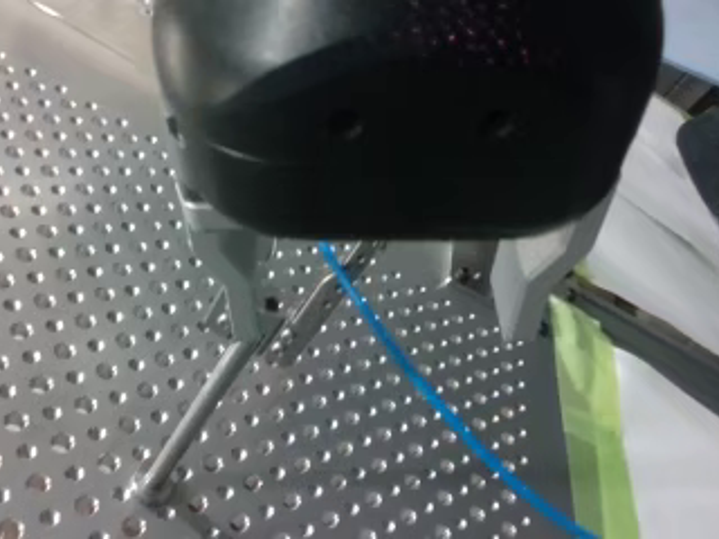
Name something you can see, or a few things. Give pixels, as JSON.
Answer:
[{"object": "thin blue cable", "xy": [432, 403]}]

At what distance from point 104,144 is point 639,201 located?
602mm

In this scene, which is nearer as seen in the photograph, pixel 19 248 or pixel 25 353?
pixel 25 353

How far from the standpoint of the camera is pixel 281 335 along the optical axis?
211mm

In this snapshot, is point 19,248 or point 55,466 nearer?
point 55,466

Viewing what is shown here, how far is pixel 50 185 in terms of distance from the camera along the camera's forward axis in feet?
1.18

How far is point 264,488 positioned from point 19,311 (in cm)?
13.6

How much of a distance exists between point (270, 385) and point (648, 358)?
1.161 ft

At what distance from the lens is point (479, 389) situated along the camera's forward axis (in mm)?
424

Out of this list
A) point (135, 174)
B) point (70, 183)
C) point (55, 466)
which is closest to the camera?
point (55, 466)

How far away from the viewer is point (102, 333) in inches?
12.37

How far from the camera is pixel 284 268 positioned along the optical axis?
1.338 ft

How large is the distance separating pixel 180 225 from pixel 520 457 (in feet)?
0.78

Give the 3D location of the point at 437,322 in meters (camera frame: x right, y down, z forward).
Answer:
(0.050, 0.035, 0.446)

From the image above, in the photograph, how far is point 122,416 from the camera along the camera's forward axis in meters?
0.29

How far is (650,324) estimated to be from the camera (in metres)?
0.60

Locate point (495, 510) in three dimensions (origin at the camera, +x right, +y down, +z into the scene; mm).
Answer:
(72, 129, 364)

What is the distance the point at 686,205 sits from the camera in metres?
0.89
